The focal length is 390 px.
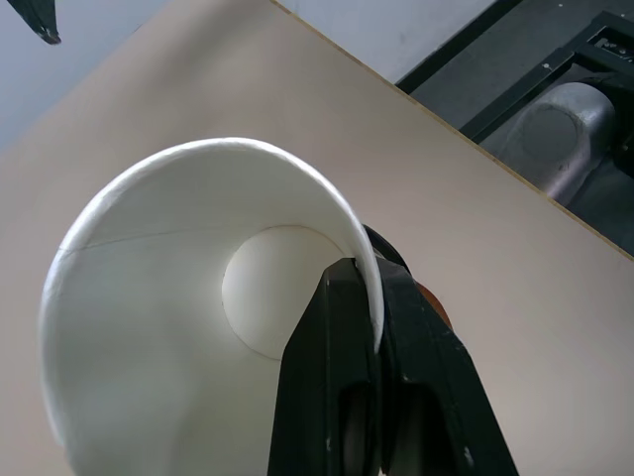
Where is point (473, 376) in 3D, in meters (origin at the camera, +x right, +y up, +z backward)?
(0.024, -0.021, -0.060)

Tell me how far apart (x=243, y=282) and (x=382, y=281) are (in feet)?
0.247

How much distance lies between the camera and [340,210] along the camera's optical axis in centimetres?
7.0

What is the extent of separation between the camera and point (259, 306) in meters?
0.138

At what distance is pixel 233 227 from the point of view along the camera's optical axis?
122 mm

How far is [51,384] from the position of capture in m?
0.071

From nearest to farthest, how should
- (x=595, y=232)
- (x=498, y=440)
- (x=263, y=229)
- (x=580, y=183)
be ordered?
(x=498, y=440)
(x=263, y=229)
(x=595, y=232)
(x=580, y=183)

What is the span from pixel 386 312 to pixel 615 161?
1.485 ft

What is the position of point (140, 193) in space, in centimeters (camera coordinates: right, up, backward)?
(-3.3, 0.8, -7.1)

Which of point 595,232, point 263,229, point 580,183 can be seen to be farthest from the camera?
point 580,183

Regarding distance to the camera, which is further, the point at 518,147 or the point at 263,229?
the point at 518,147

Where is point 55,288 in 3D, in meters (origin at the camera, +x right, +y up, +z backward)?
(-0.048, -0.009, -0.070)

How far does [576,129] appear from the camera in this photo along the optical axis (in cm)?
38.5

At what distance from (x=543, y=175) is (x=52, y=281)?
46.2 cm

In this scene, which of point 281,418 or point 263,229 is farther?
point 263,229

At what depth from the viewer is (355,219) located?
0.223ft

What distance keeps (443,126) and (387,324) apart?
0.299 metres

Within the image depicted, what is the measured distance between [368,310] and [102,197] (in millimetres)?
51

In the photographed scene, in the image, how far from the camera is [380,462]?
65 mm

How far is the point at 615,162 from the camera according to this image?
0.399m

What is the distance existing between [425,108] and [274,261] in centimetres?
26.2

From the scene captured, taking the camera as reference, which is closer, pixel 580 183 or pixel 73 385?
pixel 73 385

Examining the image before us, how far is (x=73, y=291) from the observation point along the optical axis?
73 millimetres
